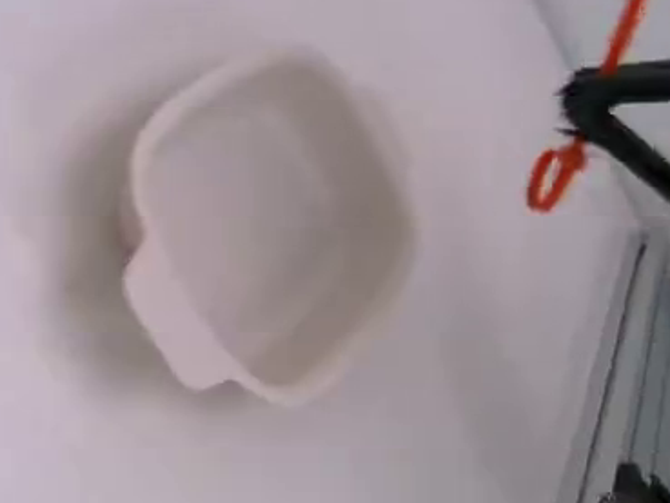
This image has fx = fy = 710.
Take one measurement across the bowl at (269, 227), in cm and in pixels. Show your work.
Physical span ≈ 14.6 cm
Edges: (177, 93), (336, 364)
Apparent span = √((336 − 177)² + (364 − 93)²) = 314 px
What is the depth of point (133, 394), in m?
0.30
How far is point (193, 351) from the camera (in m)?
0.27
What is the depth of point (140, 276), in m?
0.26
